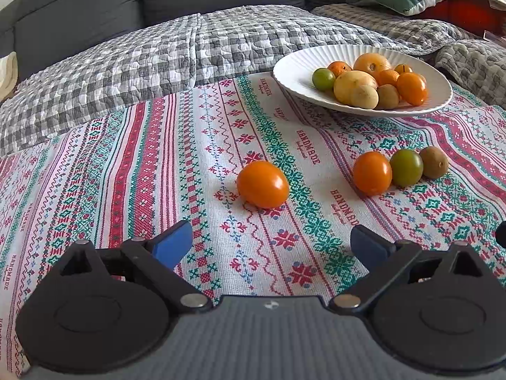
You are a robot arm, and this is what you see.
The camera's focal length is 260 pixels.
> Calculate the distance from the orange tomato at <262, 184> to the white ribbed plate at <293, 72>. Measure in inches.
7.2 in
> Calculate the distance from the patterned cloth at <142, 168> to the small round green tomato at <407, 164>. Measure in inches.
9.2 in
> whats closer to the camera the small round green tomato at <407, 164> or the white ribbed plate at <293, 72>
the small round green tomato
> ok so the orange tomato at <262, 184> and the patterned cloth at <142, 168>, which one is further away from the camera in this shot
the patterned cloth
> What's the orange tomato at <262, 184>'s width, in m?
0.037 m
